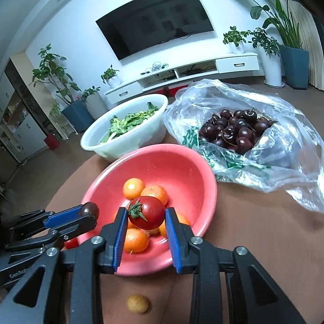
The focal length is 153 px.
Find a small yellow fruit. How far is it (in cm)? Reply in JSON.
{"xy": [137, 304], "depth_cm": 12.4}
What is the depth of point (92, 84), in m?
2.051
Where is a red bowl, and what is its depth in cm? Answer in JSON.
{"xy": [182, 169], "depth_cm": 22.2}
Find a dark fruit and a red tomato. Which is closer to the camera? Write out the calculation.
Dark fruit: at (90, 208), depth ≈ 16.2 cm
Red tomato: at (149, 215), depth ≈ 10.9 cm
Comparison: 10.9 < 16.2
Closer: red tomato
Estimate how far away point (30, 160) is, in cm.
358.7
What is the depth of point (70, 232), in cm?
13.2
